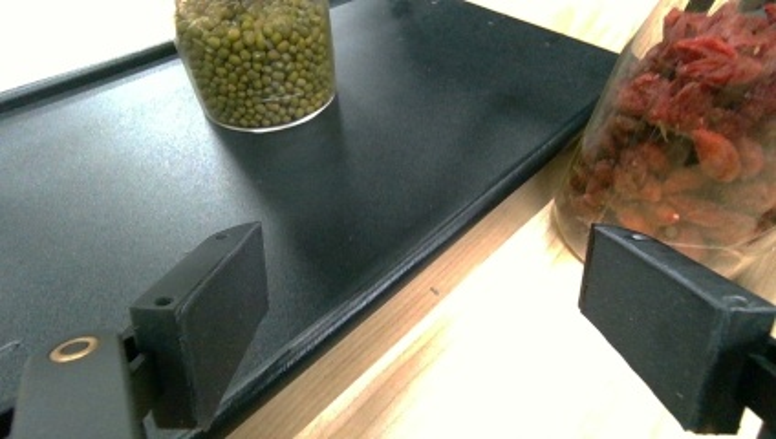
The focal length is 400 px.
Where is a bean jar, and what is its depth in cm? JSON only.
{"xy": [255, 46], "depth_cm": 14.7}
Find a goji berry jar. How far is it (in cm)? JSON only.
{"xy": [672, 174], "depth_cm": 11.1}
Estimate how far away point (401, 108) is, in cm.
18.5
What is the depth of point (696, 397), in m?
0.061
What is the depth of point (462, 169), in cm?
15.8
